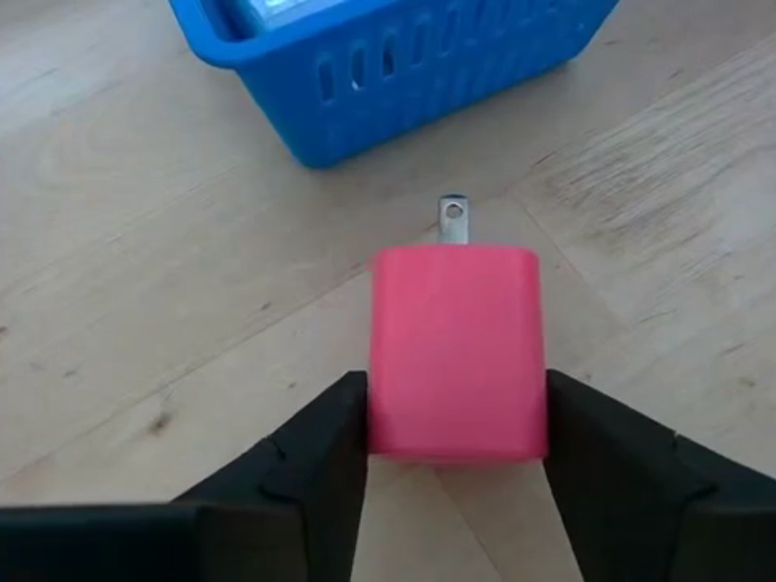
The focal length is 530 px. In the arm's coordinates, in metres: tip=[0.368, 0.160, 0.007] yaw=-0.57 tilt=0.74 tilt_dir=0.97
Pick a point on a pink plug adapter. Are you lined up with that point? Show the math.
Pink plug adapter: at (456, 351)
Going straight down, the gripper lands at: (448, 388)
Gap right in the picture ≈ -0.001 m
Gap up in the picture ≈ 0.002 m
Picture right, in the arm's axes = (cos(yaw), sin(yaw)) = (cos(-0.57), sin(-0.57)) = (0.842, -0.540)
Picture up, in the arm's axes = (-sin(yaw), cos(yaw)) = (0.540, 0.842)
Move = gap right × picture right + gap up × picture up = -0.001 × (0.842, -0.540) + 0.002 × (0.540, 0.842) = (0.000, 0.002) m
Target = tip + move = (0.368, 0.160) + (0.000, 0.002) = (0.368, 0.162) m
Distance to move = √(0.000² + 0.002²) = 0.002 m
Lined up (within 0.02 m)? 0.002 < 0.02, so yes
